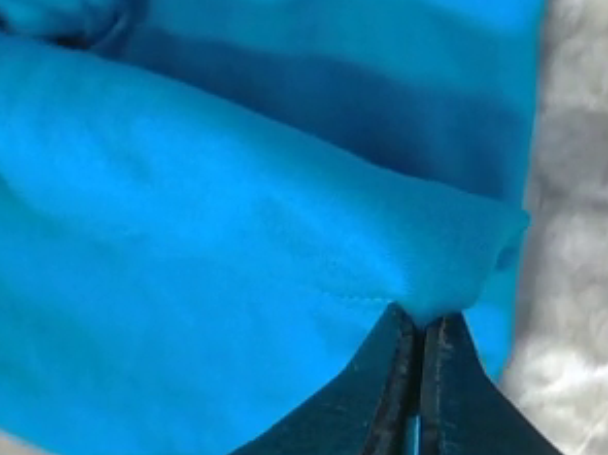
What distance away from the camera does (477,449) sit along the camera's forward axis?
0.080 metres

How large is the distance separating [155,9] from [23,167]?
0.144ft

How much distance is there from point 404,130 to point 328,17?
2.8 centimetres

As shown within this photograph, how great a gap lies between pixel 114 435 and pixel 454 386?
0.586ft

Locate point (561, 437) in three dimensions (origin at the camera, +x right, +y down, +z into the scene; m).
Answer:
(0.068, 0.056, 0.207)

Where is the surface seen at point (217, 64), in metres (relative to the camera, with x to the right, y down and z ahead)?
(-0.019, -0.036, 0.185)

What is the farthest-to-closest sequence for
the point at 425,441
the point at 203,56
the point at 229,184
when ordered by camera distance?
the point at 203,56 → the point at 229,184 → the point at 425,441

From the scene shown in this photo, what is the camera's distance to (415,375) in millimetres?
107

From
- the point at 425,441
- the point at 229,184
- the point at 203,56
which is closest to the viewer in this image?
the point at 425,441

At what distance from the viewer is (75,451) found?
0.880 feet

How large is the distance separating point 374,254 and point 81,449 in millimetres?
162

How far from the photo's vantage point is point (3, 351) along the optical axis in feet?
0.858

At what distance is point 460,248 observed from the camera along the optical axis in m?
0.140

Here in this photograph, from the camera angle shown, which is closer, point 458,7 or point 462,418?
point 462,418

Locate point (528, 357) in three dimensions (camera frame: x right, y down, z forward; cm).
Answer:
(5.6, 3.3, 19.9)

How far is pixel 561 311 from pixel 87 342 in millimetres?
136

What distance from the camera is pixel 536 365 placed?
0.653 ft

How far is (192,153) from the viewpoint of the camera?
157 millimetres

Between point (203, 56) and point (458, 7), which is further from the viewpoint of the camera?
point (203, 56)

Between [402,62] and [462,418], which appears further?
[402,62]

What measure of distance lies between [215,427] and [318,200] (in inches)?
4.52

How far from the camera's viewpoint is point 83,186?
174 millimetres

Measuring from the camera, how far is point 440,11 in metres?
0.158
